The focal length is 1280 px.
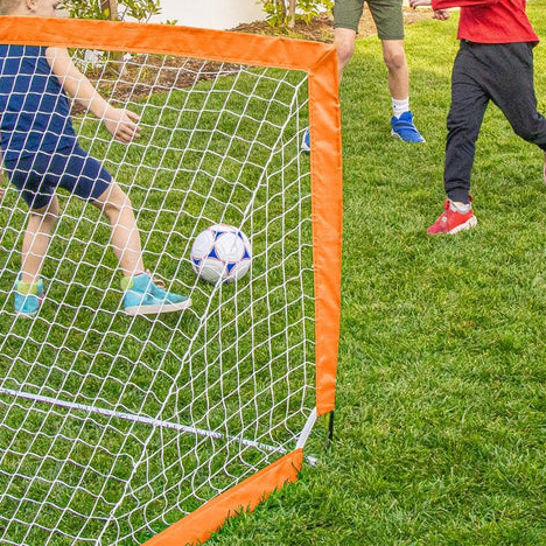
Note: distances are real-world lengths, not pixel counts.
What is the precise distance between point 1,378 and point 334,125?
1.45m

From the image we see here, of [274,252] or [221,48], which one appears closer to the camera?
[221,48]

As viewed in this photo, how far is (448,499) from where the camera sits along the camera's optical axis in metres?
3.21

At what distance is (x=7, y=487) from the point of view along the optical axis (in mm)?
3322

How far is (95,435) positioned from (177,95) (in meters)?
3.77

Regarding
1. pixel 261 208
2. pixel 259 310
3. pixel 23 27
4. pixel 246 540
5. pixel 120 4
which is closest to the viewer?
pixel 246 540

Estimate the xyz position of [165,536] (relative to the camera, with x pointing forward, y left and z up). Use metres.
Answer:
(3.05, 0.26, -0.63)

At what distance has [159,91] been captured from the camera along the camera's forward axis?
6819 millimetres

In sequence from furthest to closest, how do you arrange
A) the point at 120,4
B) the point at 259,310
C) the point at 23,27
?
the point at 120,4 > the point at 259,310 > the point at 23,27

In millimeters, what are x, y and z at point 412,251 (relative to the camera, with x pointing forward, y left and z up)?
(5056, -541, 83)

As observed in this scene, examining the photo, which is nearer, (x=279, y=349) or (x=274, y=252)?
(x=279, y=349)

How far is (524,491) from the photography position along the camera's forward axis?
10.7 feet

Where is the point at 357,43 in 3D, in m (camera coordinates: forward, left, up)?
(9.40, -0.61, 1.66)

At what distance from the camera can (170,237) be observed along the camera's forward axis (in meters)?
4.82

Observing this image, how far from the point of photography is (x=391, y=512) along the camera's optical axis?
3143mm

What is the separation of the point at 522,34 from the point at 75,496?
9.68 ft

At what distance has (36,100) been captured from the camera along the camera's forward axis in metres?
4.28

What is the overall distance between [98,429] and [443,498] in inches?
41.8

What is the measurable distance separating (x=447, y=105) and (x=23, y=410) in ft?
14.0

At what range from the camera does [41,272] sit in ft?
15.6

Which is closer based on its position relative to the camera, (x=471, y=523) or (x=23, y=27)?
(x=471, y=523)

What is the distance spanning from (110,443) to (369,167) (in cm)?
295

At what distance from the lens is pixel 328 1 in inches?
400
